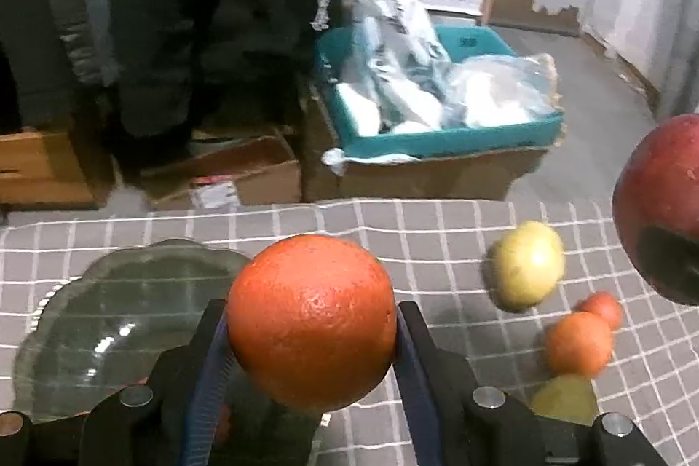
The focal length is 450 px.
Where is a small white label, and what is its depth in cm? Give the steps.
Position in the image: (212, 195)
Edges: (190, 198), (237, 192)
Size in the image = √((237 - 190)² + (198 - 192)²) = 47 px
Physical size ≈ 8.0 cm
Depth = focal length · physical size / size in the image = 450 · 8.0 / 47 = 76.6 cm
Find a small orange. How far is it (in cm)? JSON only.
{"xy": [581, 343], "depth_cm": 30.2}
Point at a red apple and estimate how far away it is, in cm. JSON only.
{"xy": [690, 199], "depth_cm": 10.8}
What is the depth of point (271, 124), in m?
0.924
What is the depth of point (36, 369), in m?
0.283
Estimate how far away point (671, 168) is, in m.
0.118
